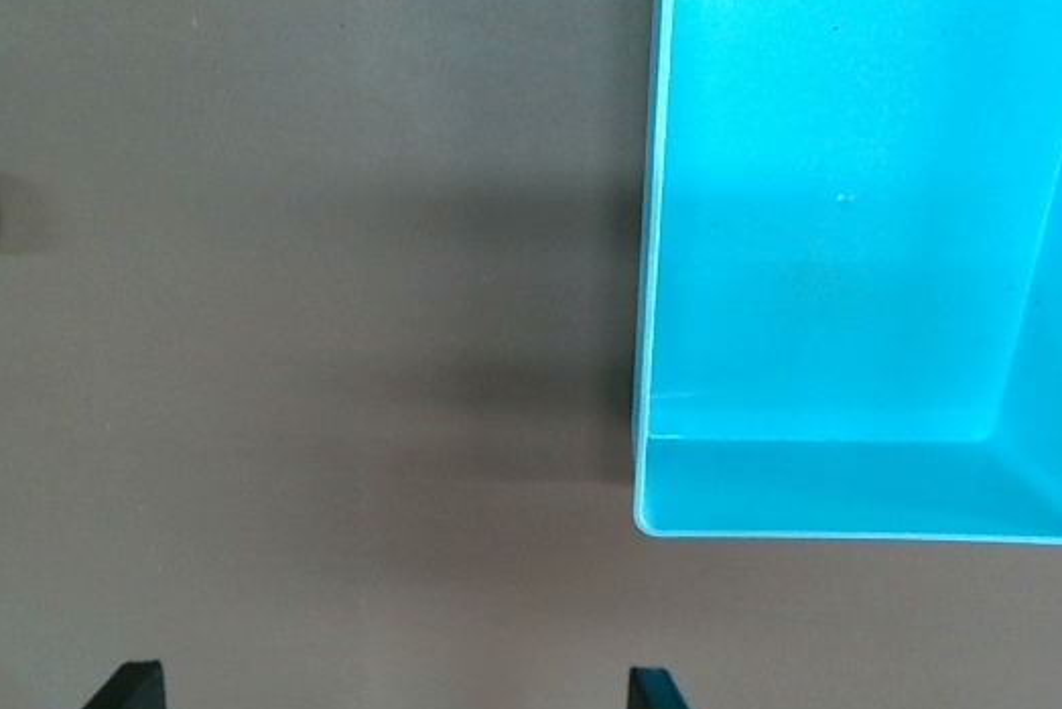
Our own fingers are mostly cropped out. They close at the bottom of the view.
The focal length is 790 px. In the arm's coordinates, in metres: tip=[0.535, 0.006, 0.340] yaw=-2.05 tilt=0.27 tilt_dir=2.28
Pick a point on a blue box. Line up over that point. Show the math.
Blue box: at (872, 250)
Spot straight below the gripper: (490, 297)
Gap right in the picture ~ 0.219 m
Gap up in the picture ~ 0.032 m
Picture right, in the arm's axes = (cos(yaw), sin(yaw)) = (cos(-2.05), sin(-2.05)) = (-0.461, -0.887)
Picture up, in the arm's axes = (-sin(yaw), cos(yaw)) = (0.887, -0.461)
Move = gap right * picture right + gap up * picture up = 0.219 * (-0.461, -0.887) + 0.032 * (0.887, -0.461) = (-0.073, -0.209) m
New position = tip + move = (0.535, 0.006) + (-0.073, -0.209) = (0.462, -0.203) m
Length of the move = sqrt((-0.073)**2 + (-0.209)**2) = 0.221 m
Lined up before the move (within 0.02 m)? 0.221 >= 0.02, so no
